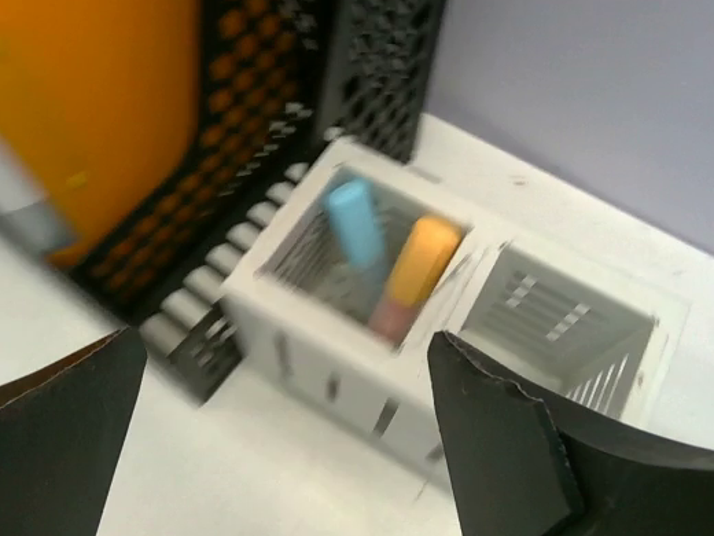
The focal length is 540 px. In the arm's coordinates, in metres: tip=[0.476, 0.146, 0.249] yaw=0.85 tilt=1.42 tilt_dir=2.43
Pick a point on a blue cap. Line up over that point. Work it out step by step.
Blue cap: pixel (349, 204)
Going straight down, the gripper lands at: (317, 488)
Error right in the picture ~ 0.023 m
Error up in the picture ~ 0.121 m
Picture right, in the arm's axes = (cos(yaw), sin(yaw)) = (cos(0.85), sin(0.85)) = (0.660, 0.751)
Picture up, in the arm's axes = (-sin(yaw), cos(yaw)) = (-0.751, 0.660)
Move = error right * picture right + error up * picture up = 0.023 * (0.660, 0.751) + 0.121 * (-0.751, 0.660) = (-0.076, 0.097) m
Target = tip + move = (0.476, 0.146) + (-0.076, 0.097) = (0.400, 0.243) m
Length of the move = sqrt((-0.076)**2 + 0.097**2) = 0.123 m
Already lined up (within 0.02 m)? 0.123 >= 0.02, so no
